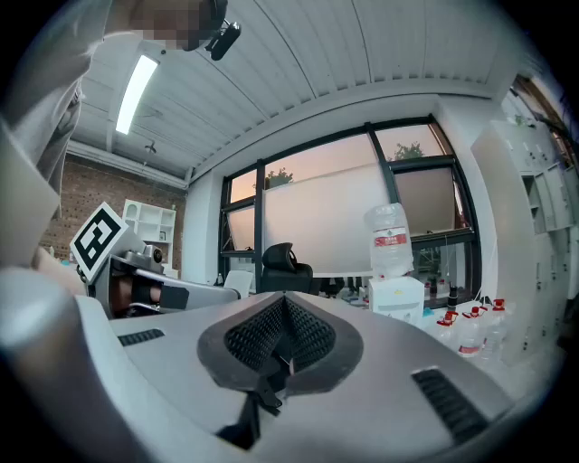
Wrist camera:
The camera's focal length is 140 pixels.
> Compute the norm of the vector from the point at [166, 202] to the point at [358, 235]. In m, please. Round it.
3.35 m.
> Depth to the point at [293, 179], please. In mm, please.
1859 mm.
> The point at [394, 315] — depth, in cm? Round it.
59 cm.
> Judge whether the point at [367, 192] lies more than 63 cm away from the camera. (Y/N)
Y.
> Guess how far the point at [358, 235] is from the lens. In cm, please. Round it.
137 cm.
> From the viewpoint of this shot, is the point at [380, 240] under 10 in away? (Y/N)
N.
